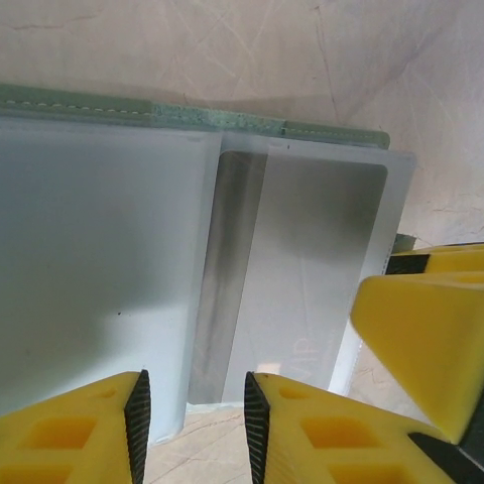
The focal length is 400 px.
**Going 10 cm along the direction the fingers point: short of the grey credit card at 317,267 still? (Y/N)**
N

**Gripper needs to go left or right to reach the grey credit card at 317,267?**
right

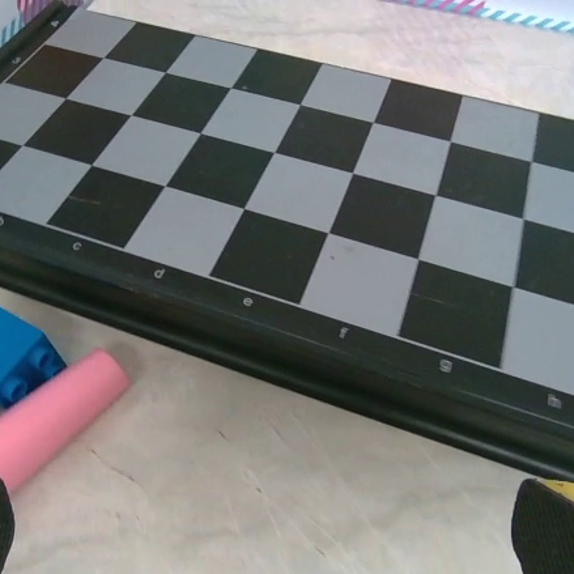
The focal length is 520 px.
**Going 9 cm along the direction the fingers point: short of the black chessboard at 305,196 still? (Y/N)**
Y

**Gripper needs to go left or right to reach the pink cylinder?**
left

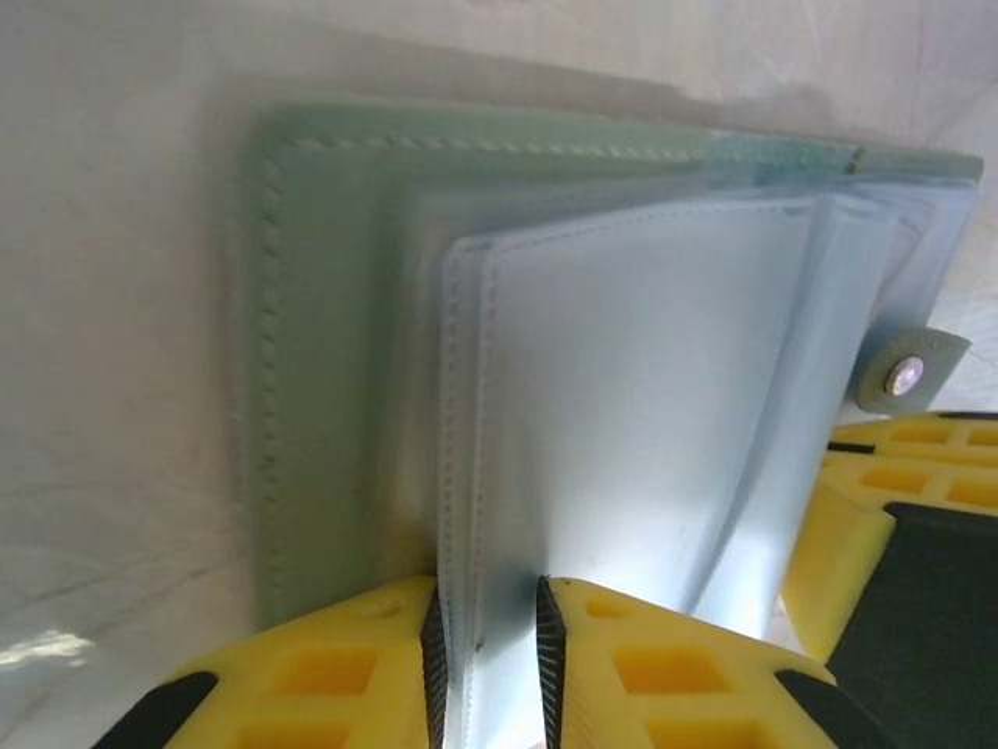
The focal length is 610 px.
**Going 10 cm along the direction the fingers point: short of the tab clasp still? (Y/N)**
N

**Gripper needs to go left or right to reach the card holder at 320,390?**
left

